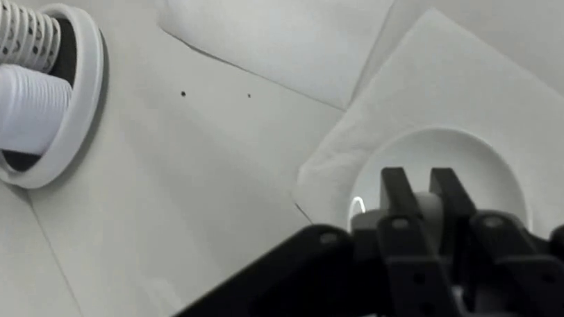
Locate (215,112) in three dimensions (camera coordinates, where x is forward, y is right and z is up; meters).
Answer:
(0.486, -0.062, 0.044)

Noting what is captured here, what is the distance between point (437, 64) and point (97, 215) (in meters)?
0.415

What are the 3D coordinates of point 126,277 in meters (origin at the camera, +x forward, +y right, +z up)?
(0.532, -0.155, -0.119)

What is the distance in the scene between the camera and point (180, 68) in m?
0.534

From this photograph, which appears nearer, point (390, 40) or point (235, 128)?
point (390, 40)

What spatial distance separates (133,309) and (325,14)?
33.5cm

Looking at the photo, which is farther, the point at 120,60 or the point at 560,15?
the point at 120,60

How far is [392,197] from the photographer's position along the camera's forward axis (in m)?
0.146

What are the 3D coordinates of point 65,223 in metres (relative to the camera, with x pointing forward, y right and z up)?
(0.628, -0.252, -0.076)

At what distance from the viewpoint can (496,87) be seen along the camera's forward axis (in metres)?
0.311

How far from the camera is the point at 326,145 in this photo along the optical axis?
39.3 centimetres

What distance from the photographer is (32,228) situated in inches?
25.49

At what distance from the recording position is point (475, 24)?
12.93 inches

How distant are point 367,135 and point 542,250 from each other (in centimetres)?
25.5

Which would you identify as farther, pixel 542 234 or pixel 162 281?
pixel 162 281

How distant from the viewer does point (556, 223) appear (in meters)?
0.276

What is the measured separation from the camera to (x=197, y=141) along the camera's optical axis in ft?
1.630

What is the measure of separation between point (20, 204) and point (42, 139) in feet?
0.369

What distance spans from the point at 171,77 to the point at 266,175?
0.182m

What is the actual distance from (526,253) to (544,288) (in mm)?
19

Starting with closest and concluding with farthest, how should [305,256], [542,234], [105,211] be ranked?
[305,256] < [542,234] < [105,211]

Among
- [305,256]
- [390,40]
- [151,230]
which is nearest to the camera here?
[305,256]

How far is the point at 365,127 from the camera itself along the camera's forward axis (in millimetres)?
373
